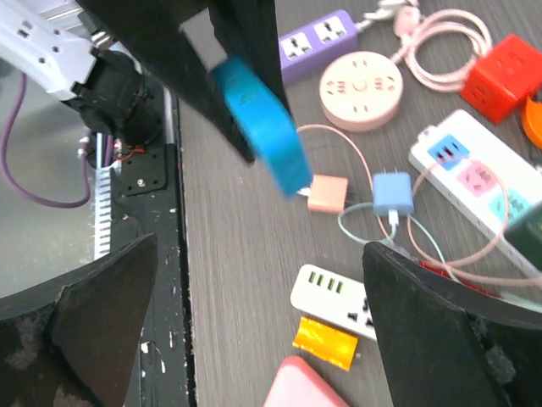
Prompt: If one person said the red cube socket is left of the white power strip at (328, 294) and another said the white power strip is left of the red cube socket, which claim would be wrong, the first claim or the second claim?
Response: the first claim

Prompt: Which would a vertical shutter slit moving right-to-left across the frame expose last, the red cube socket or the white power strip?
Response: the white power strip

